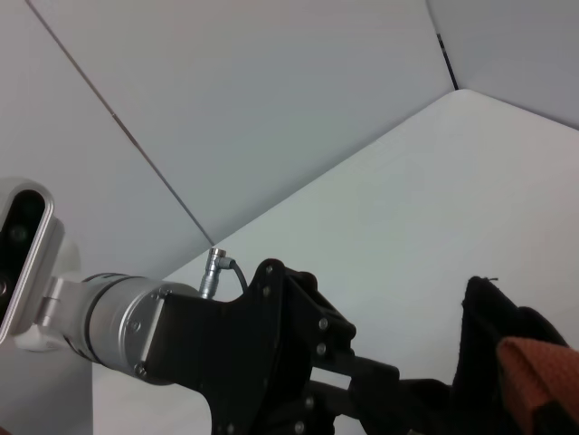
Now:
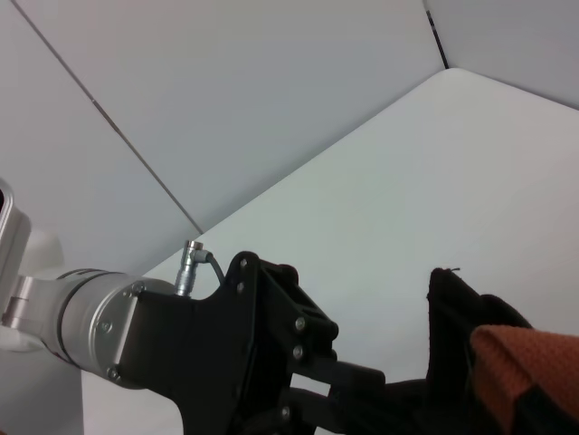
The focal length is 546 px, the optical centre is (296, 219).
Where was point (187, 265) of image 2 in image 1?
[211, 270]
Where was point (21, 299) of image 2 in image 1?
[52, 299]
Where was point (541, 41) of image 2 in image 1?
[548, 65]
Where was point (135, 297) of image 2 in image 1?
[161, 299]
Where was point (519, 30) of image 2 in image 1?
[527, 54]
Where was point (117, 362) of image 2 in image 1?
[143, 359]
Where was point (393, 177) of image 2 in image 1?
[402, 193]
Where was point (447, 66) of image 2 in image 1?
[457, 87]
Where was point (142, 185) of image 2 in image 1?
[157, 195]
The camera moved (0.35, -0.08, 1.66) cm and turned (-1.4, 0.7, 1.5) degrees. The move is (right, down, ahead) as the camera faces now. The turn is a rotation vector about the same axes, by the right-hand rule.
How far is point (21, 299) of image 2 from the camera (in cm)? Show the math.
Same point in image 1: (52, 299)
Lens distortion: small
With the camera's turn undone = (52, 299) rotated by (1.4, -0.7, -1.5) degrees = (47, 292)
Shift in x = 47 − 21 = 26 px
Pixels from centre = 47 − 296 = -249 px
Depth = (focal length × move right − pixels from centre × move ahead) ÷ shift = (546 × 0.35 − (-249) × 1.66) ÷ 26 = (191.1 − (-413.34)) ÷ 26 = 604.44 ÷ 26 = 23.2 cm
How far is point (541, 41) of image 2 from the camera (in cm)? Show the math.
Same point in image 1: (548, 65)
Lens distortion: small
With the camera's turn undone = (548, 65) rotated by (1.4, -0.7, -1.5) degrees = (537, 45)
Shift in x = 537 − 541 = -4 px, too small to triangulate
Depth by eye ≈ 53.7 cm
